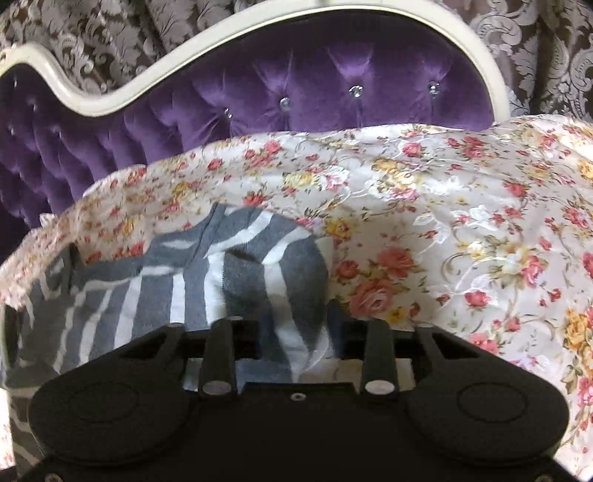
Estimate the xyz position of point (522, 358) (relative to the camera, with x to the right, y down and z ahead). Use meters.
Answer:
(0.117, 0.061, 0.101)

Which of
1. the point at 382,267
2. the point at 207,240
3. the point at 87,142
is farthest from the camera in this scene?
the point at 87,142

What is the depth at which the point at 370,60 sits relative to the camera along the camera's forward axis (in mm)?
269

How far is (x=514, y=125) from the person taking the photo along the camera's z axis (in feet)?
0.831

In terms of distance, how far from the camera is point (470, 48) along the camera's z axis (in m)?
0.241

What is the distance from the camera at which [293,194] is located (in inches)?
9.88

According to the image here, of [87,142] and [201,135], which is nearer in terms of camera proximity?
[201,135]

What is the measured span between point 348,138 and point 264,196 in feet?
0.418

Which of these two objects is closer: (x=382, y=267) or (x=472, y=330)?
(x=472, y=330)

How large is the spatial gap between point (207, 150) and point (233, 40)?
0.164 m

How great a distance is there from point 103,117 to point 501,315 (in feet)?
2.134

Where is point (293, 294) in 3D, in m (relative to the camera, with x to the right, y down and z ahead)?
(-0.004, 0.029, 0.154)

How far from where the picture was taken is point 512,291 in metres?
0.129

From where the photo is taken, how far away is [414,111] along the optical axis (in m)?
0.296

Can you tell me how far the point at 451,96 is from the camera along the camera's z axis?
0.274 metres

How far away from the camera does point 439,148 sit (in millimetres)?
252

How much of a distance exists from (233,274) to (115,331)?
9.4 cm

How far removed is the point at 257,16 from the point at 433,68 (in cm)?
23.7

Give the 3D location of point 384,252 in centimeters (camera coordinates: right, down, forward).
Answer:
(5.6, 0.6, 17.7)

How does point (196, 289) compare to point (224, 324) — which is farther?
point (196, 289)

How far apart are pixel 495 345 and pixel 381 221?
0.388 feet

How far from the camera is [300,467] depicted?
1.41 inches

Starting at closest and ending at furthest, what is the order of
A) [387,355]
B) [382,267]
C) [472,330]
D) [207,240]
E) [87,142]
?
1. [387,355]
2. [472,330]
3. [382,267]
4. [207,240]
5. [87,142]
